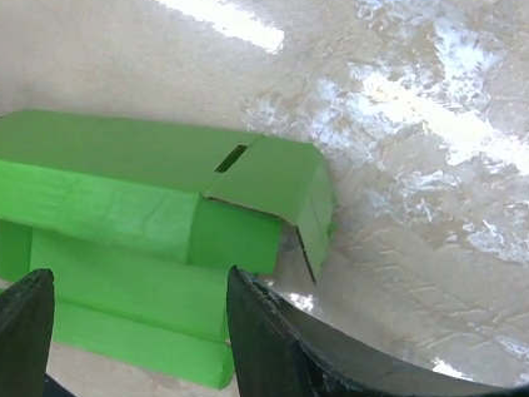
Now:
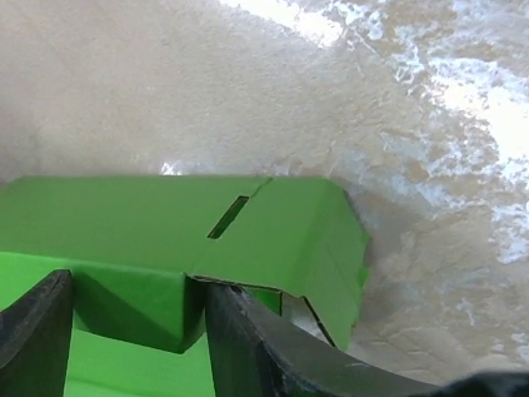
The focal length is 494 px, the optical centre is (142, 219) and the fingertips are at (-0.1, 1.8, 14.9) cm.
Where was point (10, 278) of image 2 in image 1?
[30, 191]
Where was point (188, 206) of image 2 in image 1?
[193, 145]
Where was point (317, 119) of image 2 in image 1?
[292, 55]
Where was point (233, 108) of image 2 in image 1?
[218, 50]
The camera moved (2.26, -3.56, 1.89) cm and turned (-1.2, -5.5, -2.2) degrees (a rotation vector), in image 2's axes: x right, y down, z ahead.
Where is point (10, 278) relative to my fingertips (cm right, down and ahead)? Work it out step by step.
In image 1: (30, 191)
Lens distortion: small
Without the rotation = (30, 191) rotated by (1.2, 5.5, 2.2) degrees = (80, 178)
Disparity in y = 178 - 278 = -100 px
Pixels from centre = 178 - 219 = -41 px
Depth = (focal length * move down - pixels from centre * move ahead) / disparity = (494 * (-3.56) - (-41) * 1.89) / (-100) = (-1758.64 - (-77.49)) / (-100) = -1681.15 / (-100) = 16.8 cm
Right of the camera = (x - centre x) * depth / focal length = (10 - 142) * 16.8 / 494 = -4.5 cm
Down from the camera = (y - centre y) * depth / focal length = (278 - 219) * 16.8 / 494 = 2.0 cm
From the fingertips = (right, down, depth) - fingertips = (-4.5, 2.0, 16.8) - (-0.1, 1.8, 14.9) = (-4.4, 0.2, 1.9) cm
Would closing now pinch that exact spot? maybe
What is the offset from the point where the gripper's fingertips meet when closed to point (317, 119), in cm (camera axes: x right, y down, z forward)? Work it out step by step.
In image 1: (292, 55)
Lens distortion: small
Without the rotation = (292, 55) rotated by (1.2, 5.5, 2.2) degrees = (354, 44)
Disparity in y = 44 - 119 = -75 px
Pixels from centre = 44 - 219 = -175 px
Depth = (focal length * move down - pixels from centre * move ahead) / disparity = (494 * (-3.56) - (-175) * 1.89) / (-75) = (-1758.64 - (-330.75)) / (-75) = -1427.89 / (-75) = 19.0 cm
Right of the camera = (x - centre x) * depth / focal length = (317 - 142) * 19.0 / 494 = 6.7 cm
Down from the camera = (y - centre y) * depth / focal length = (119 - 219) * 19.0 / 494 = -3.8 cm
From the fingertips = (right, down, depth) - fingertips = (6.7, -3.8, 19.0) - (-0.1, 1.8, 14.9) = (6.8, -5.6, 4.1) cm
Would closing now pinch that exact spot? no
